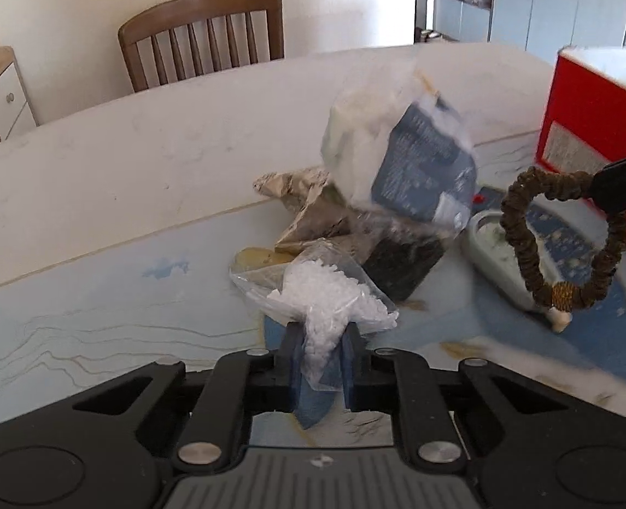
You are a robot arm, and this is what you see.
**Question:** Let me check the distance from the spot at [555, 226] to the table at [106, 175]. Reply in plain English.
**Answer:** About 39.9 centimetres.

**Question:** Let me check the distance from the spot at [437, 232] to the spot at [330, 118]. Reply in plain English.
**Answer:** About 8.8 centimetres.

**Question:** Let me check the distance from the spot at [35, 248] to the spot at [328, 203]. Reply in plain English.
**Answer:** About 25.3 centimetres.

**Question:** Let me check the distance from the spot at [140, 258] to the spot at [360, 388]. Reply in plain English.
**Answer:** About 23.0 centimetres.

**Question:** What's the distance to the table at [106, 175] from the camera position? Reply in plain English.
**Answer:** Maybe 35.7 centimetres.

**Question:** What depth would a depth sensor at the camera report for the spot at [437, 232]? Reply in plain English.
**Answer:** Maybe 22.6 centimetres.

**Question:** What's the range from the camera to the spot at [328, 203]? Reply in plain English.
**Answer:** The camera is 24.6 centimetres from the spot at [328, 203].

